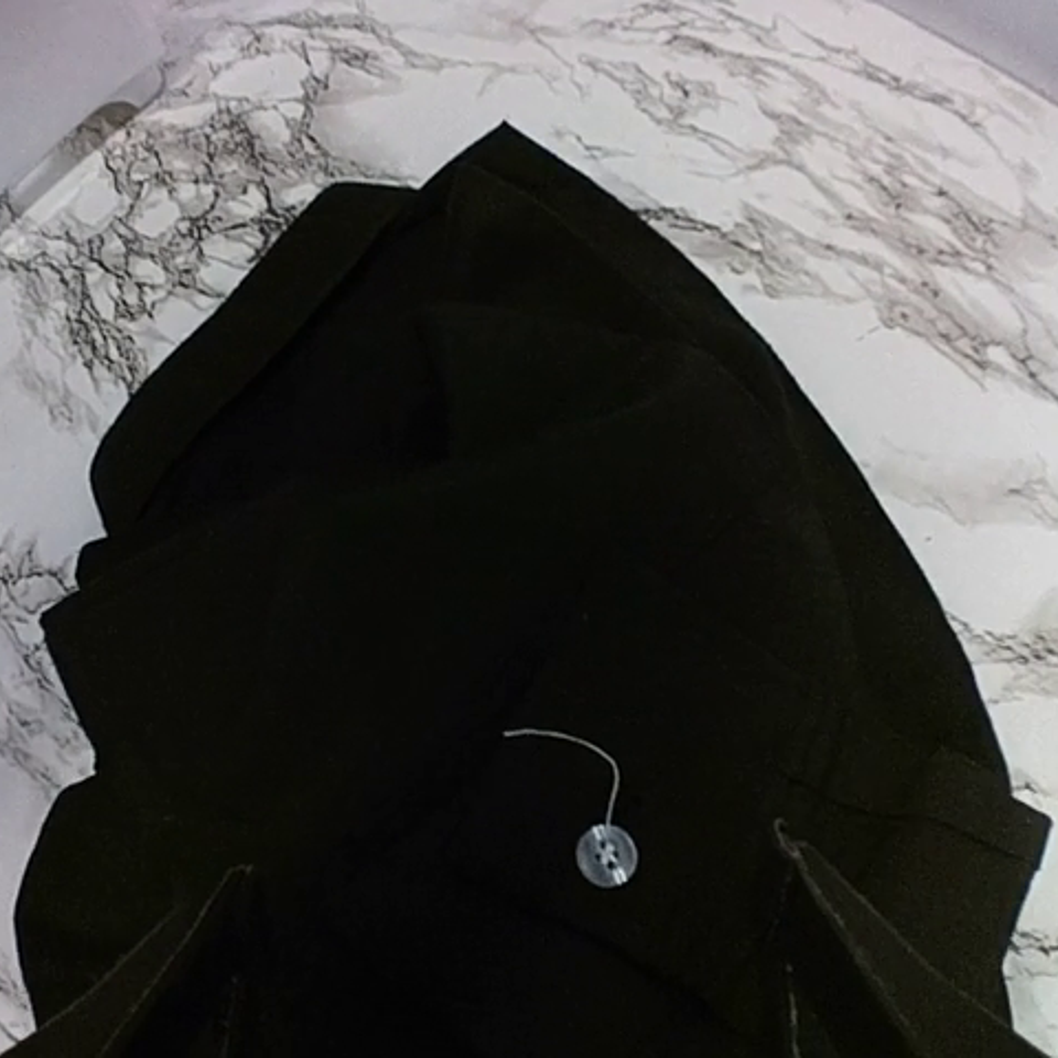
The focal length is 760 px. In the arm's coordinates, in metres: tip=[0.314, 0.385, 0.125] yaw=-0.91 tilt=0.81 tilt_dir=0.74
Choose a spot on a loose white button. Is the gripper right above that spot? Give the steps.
Loose white button: at (609, 856)
Where the gripper would land: (507, 881)
Error right in the picture: about 0.018 m
Error up in the picture: about 0.004 m
Picture right, in the arm's axes = (cos(yaw), sin(yaw)) = (cos(-0.91), sin(-0.91)) = (0.614, -0.790)
Picture up, in the arm's axes = (-sin(yaw), cos(yaw)) = (0.790, 0.614)
Move = error right * picture right + error up * picture up = 0.018 * (0.614, -0.790) + 0.004 * (0.790, 0.614) = (0.014, -0.012) m
Target = tip + move = (0.314, 0.385) + (0.014, -0.012) = (0.328, 0.373) m
Length of the move = sqrt(0.014^2 + (-0.012)^2) = 0.018 m
Lined up (within 0.02 m)? 0.018 < 0.02, so yes
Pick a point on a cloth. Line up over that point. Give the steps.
Cloth: at (461, 554)
Where the gripper would land: (507, 881)
Error right in the picture: about -0.009 m
Error up in the picture: about 0.063 m
Picture right, in the arm's axes = (cos(yaw), sin(yaw)) = (cos(-0.91), sin(-0.91)) = (0.614, -0.790)
Picture up, in the arm's axes = (-sin(yaw), cos(yaw)) = (0.790, 0.614)
Move = error right * picture right + error up * picture up = -0.009 * (0.614, -0.790) + 0.063 * (0.790, 0.614) = (0.044, 0.046) m
Target = tip + move = (0.314, 0.385) + (0.044, 0.046) = (0.358, 0.431) m
Length of the move = sqrt(0.044^2 + 0.046^2) = 0.064 m
Lined up before moving (within 0.02 m)? 0.064 >= 0.02, so no
